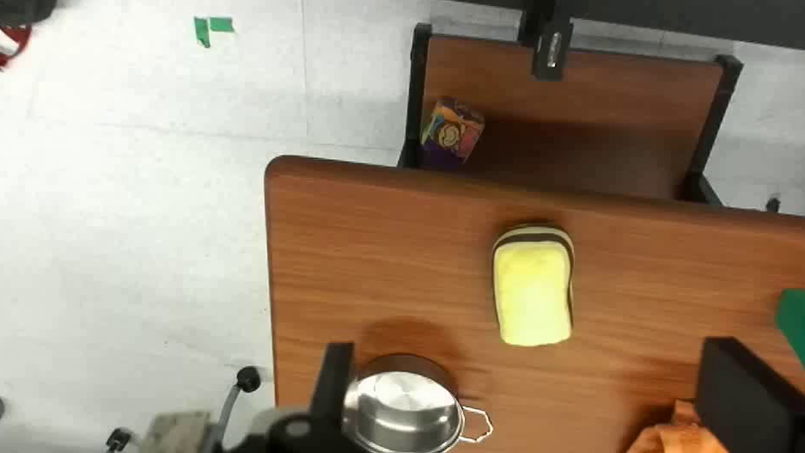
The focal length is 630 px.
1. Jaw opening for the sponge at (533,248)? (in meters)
Best guess: 0.050 meters.
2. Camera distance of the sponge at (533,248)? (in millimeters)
Close to 402 millimeters.
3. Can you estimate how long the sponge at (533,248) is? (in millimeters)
It measures roughly 81 millimeters.
